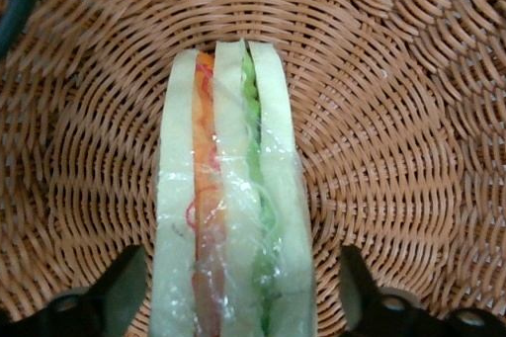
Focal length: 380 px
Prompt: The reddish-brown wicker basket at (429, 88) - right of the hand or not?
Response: Yes

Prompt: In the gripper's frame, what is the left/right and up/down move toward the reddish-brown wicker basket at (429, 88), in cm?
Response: right 9.1, up 6.9

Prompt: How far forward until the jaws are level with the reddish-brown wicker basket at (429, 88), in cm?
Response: 4.1

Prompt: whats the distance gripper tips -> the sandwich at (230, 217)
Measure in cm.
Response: 5.2

